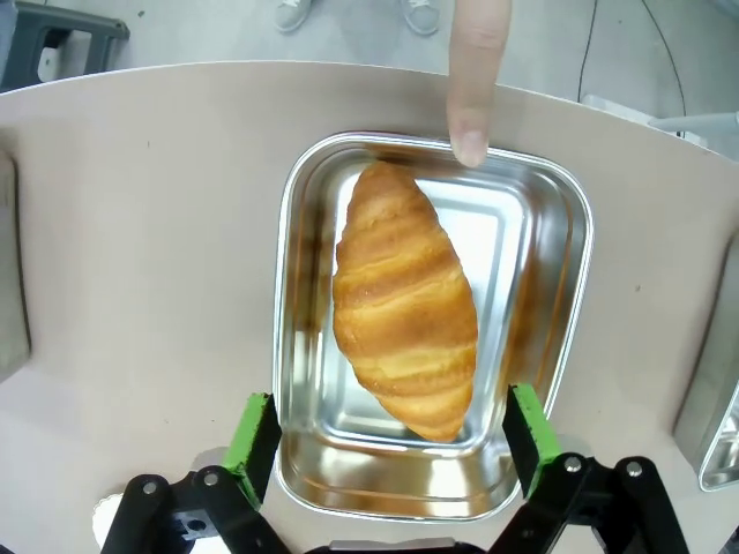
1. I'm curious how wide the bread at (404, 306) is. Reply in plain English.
The estimated width of the bread at (404, 306) is 5.9 centimeters.
